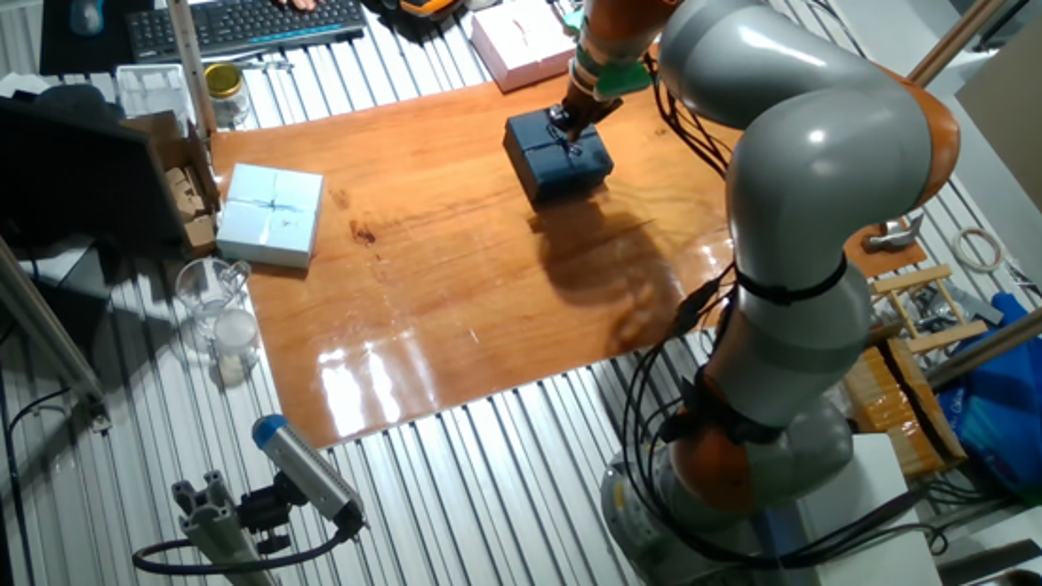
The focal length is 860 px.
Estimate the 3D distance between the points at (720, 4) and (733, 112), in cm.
11.4
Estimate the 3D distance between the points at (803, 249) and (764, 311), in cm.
10.8
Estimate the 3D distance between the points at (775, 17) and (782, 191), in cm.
23.3
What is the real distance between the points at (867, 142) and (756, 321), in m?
0.223
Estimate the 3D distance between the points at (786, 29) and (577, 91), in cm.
42.7
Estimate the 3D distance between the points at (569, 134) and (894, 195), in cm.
68.2
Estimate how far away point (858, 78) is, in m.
0.816
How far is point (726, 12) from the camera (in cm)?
89.1
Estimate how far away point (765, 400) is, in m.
0.906
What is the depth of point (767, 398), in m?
0.905
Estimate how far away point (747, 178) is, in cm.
77.9
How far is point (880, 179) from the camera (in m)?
0.748
